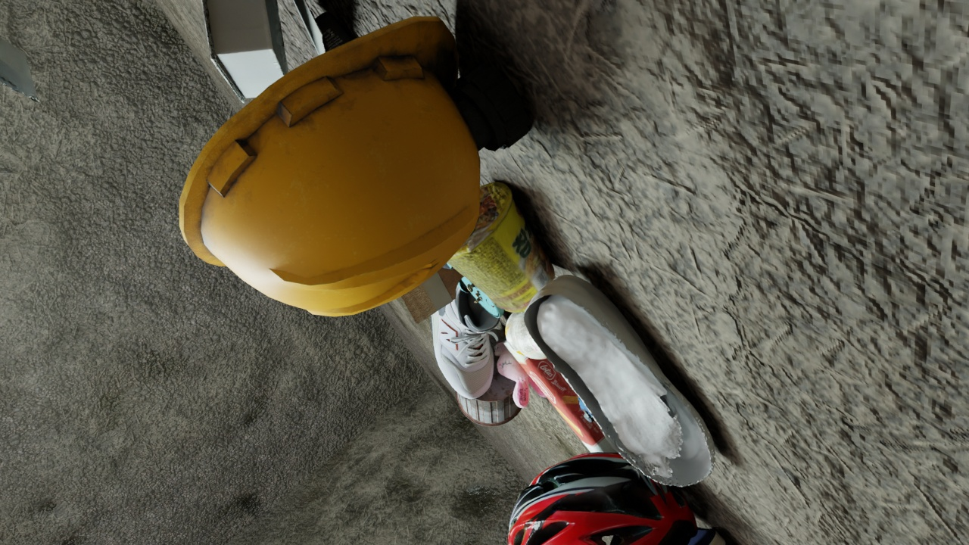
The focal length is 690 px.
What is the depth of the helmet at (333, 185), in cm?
51.7
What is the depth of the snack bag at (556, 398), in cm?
102.0
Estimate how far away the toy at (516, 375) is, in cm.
107.6
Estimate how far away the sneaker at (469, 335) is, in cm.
102.4
